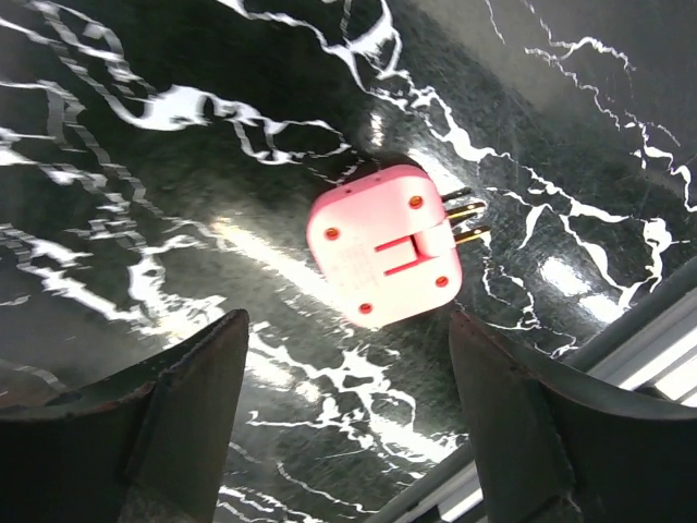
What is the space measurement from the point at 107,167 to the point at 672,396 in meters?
0.33

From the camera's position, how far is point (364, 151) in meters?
0.18

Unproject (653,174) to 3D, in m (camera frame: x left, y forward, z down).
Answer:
(-0.135, 0.189, -0.041)

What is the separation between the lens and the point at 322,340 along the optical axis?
0.725 ft

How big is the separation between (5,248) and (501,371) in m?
0.21

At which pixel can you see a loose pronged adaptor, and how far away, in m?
(387,245), 0.178 m

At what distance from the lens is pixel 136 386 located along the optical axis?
8.3cm

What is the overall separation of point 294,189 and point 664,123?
0.16m

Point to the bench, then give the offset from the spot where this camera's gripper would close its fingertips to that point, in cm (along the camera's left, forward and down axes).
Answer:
(131, 207), offset (9.3, 3.1, -4.4)

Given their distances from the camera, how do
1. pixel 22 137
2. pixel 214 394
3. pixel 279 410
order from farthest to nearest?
1. pixel 279 410
2. pixel 22 137
3. pixel 214 394

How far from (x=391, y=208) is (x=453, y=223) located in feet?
0.13

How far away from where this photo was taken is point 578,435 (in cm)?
6.5

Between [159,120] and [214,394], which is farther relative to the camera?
[159,120]

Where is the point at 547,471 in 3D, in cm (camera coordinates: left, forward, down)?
(-3.5, 7.6, 3.7)

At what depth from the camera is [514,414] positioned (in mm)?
91

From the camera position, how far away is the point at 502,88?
16.7 cm

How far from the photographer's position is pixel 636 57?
0.17 m

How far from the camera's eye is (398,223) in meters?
0.17

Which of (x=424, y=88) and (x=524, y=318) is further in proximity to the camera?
(x=524, y=318)
